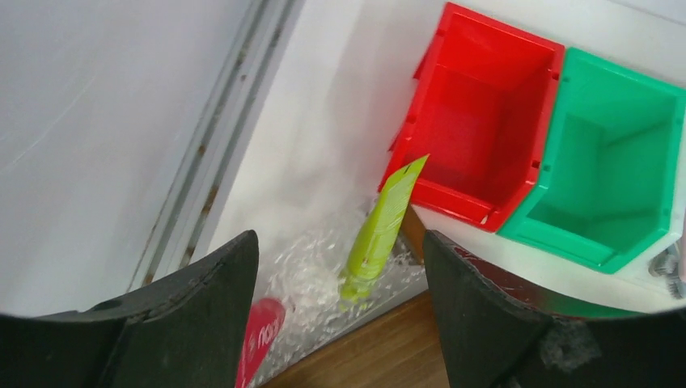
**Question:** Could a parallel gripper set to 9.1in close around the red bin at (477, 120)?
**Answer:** yes

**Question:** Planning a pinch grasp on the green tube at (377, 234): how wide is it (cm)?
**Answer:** I'd say 2.5cm.

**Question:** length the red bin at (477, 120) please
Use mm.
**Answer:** Approximately 182mm.

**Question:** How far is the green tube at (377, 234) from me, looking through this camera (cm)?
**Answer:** About 24.1cm.

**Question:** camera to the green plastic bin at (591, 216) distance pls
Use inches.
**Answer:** It's about 14.4in away.

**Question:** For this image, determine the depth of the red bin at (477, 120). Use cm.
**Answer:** That's 38.0cm.

